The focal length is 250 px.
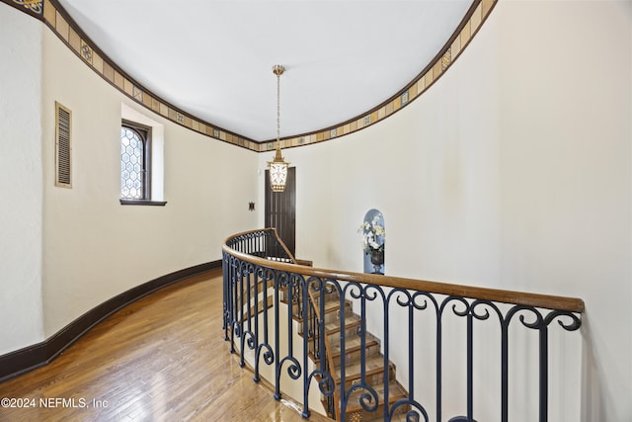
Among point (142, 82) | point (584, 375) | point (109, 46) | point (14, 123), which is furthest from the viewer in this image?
point (142, 82)

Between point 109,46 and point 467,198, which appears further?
point 109,46

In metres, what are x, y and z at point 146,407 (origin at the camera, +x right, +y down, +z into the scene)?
(-1.01, 1.17, 1.51)

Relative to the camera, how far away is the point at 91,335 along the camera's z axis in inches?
92.4

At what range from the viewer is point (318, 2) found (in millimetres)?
1900

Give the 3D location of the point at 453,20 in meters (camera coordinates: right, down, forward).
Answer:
(1.13, -1.56, 2.07)

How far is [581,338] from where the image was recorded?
1054mm

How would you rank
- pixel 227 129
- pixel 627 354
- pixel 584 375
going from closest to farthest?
1. pixel 627 354
2. pixel 584 375
3. pixel 227 129

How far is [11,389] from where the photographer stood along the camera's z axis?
1.64 m

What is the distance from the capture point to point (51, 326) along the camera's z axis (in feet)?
6.49

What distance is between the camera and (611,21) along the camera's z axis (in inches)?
37.7

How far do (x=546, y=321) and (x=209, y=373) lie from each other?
2.03 m

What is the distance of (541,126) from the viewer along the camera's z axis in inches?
49.4

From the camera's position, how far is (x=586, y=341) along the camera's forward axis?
3.34ft

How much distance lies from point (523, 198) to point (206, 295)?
3637mm

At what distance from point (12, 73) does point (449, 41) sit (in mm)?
3424

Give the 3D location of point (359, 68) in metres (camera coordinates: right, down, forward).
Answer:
(0.49, -1.60, 2.84)

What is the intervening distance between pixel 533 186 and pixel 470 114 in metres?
0.90

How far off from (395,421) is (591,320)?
3131 mm

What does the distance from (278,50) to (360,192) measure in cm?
246

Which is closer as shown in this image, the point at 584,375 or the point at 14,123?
the point at 584,375

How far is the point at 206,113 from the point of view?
167 inches

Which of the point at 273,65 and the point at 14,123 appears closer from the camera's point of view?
the point at 14,123
